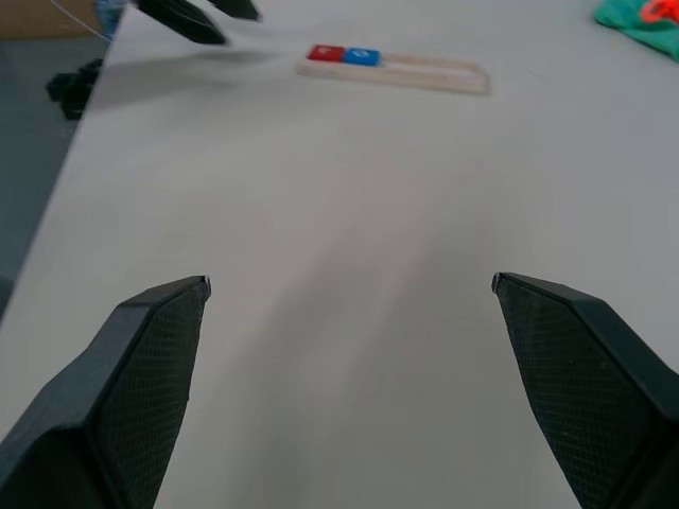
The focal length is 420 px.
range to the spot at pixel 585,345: 68 mm.
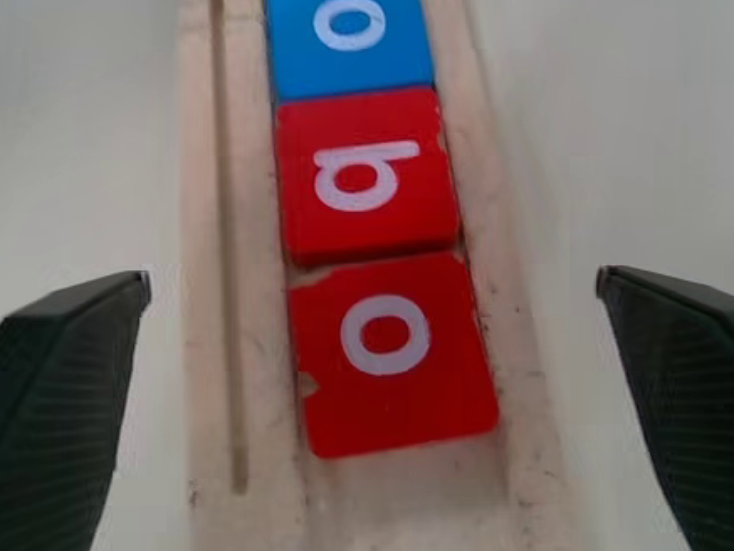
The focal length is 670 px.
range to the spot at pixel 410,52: 133 mm.
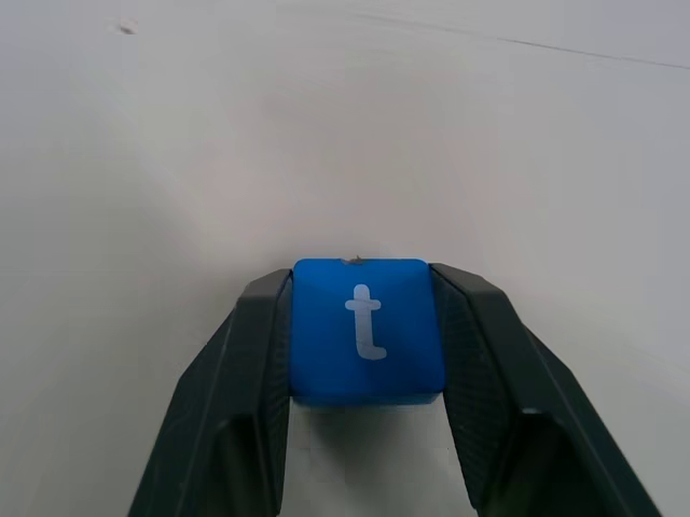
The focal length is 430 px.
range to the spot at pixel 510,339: 65 mm.
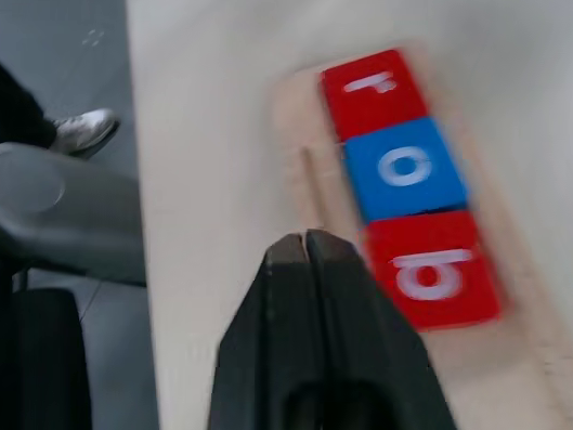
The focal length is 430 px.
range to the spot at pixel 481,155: 141 mm.
